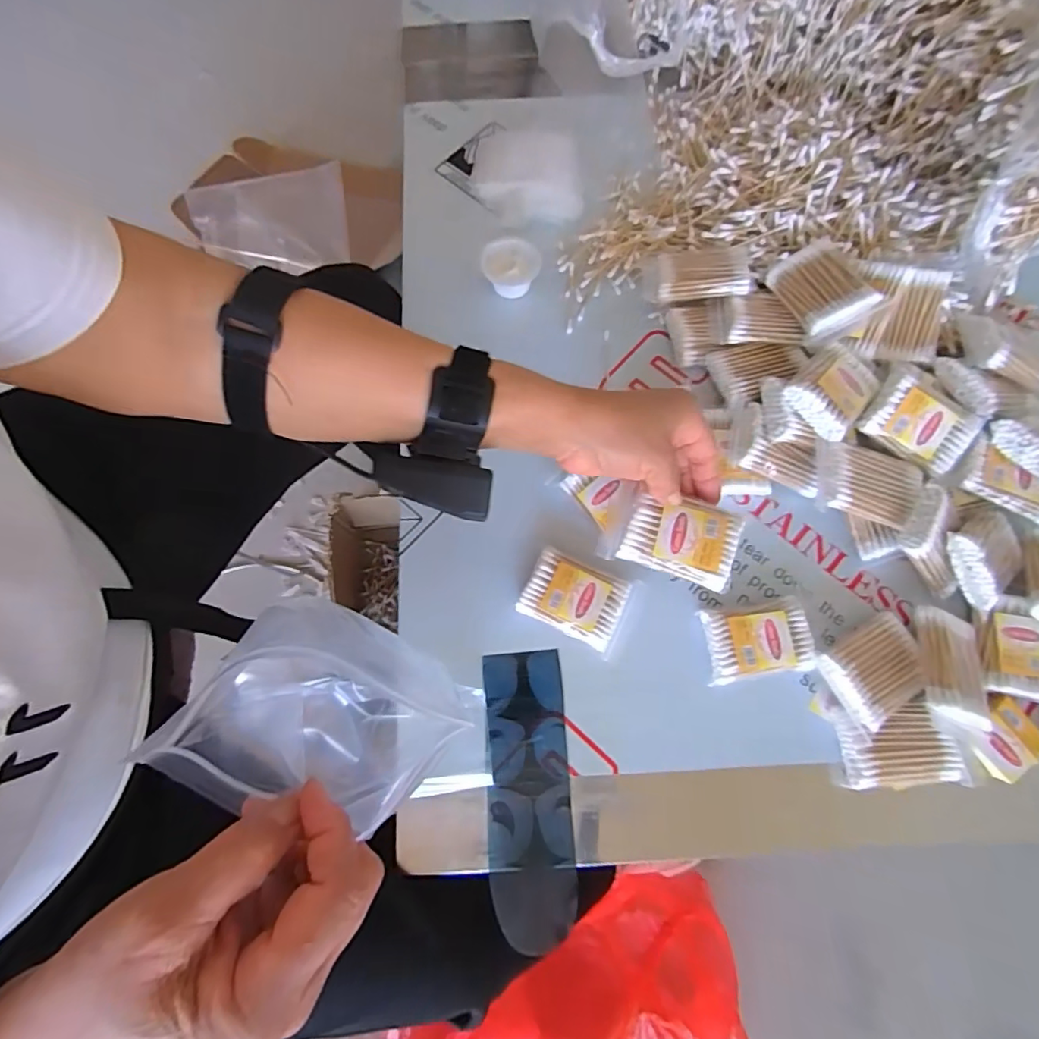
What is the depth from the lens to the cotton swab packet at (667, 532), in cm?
36.9
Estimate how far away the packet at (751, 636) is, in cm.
41.1
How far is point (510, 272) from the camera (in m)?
0.49
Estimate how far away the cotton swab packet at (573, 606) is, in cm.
42.3
